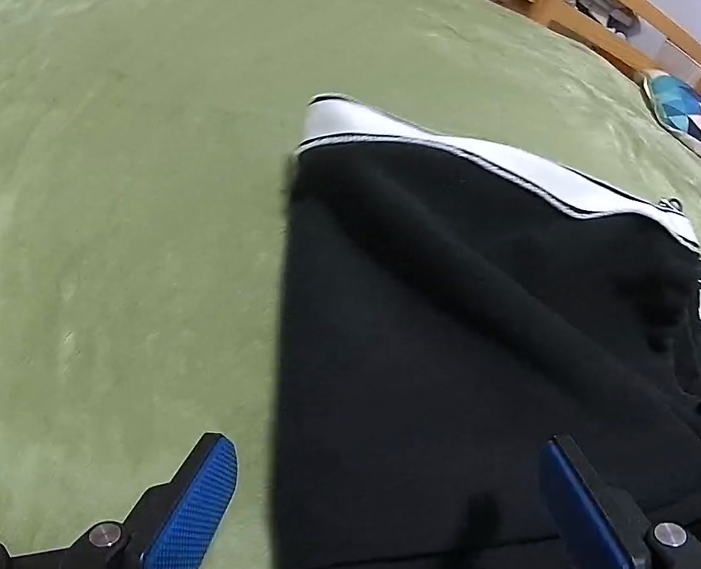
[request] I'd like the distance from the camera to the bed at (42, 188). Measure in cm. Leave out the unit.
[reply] 20.7
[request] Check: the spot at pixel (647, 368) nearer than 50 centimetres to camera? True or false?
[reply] True.
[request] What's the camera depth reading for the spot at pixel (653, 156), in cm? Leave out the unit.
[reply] 63.5
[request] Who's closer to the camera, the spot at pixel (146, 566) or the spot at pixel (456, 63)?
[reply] spot at pixel (146, 566)
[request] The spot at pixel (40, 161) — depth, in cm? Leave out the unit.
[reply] 21.9
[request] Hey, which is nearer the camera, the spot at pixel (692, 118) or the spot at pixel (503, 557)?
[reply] spot at pixel (503, 557)
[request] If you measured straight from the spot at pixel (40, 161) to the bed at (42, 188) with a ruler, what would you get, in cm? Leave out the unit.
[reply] 2.8
